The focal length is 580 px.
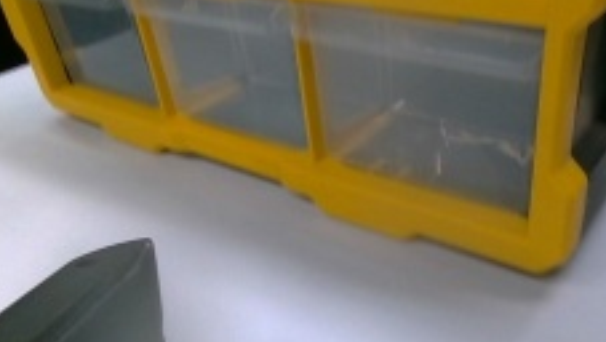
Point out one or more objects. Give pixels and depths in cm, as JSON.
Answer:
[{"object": "drawer", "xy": [433, 102], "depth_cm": 24.4}]

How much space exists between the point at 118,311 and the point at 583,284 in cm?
20.9

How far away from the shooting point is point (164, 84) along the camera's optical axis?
0.369 meters

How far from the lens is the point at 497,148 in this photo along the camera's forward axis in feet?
0.758

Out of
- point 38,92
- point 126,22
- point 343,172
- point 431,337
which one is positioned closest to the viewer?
point 431,337

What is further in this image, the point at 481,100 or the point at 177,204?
the point at 177,204

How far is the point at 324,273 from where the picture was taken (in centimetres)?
26.4

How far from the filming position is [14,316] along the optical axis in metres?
0.074

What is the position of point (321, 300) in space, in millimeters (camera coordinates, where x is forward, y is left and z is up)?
(248, -8, -56)

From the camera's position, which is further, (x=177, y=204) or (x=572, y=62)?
(x=177, y=204)

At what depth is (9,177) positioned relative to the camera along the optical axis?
15.38 inches

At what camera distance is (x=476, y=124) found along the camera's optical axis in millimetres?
234

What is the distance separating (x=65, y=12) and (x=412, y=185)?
0.272 metres

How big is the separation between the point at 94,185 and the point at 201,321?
6.04 inches

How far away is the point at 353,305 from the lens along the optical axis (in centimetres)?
24.2

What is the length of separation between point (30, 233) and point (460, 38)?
0.809 ft

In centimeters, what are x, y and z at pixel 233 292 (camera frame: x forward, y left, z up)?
(26.1, 3.0, -5.4)

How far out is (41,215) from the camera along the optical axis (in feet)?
1.128
